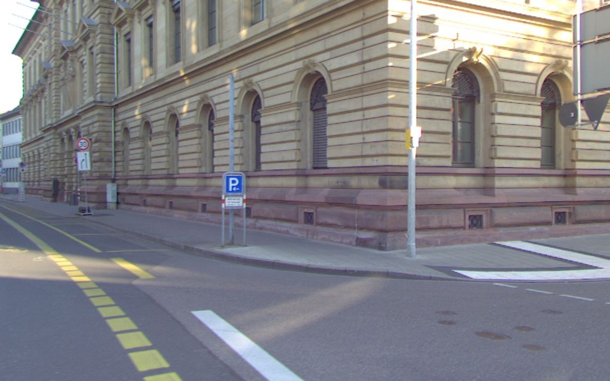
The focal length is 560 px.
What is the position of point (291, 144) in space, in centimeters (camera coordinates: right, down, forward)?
(-39, -126, 1583)

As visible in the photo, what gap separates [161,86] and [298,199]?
1179cm

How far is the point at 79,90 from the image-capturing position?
119 ft

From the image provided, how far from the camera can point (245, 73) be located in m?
18.0

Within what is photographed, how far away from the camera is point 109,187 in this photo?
29682 millimetres

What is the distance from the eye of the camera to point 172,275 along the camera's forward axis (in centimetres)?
945

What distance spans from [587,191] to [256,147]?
991 centimetres

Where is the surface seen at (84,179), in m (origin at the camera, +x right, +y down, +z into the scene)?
(-13.21, -0.61, 32.93)

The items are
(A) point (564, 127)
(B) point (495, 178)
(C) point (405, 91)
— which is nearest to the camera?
(C) point (405, 91)

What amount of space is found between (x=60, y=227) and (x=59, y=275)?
1118cm

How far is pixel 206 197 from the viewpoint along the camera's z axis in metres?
20.4

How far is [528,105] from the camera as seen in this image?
47.6 ft

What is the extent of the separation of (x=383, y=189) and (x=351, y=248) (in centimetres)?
147

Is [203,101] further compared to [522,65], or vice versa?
[203,101]

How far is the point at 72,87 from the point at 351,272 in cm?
3194

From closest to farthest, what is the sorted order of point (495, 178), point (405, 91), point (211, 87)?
point (405, 91) < point (495, 178) < point (211, 87)

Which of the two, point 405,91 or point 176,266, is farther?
point 405,91

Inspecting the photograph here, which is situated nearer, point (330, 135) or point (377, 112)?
point (377, 112)

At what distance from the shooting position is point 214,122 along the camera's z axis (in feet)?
65.5

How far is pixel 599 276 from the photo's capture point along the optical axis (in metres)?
9.92

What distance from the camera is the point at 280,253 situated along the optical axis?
38.7ft

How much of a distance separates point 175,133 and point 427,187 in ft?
46.9

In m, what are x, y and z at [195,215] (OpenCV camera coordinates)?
(-4.15, 0.91, 20.94)
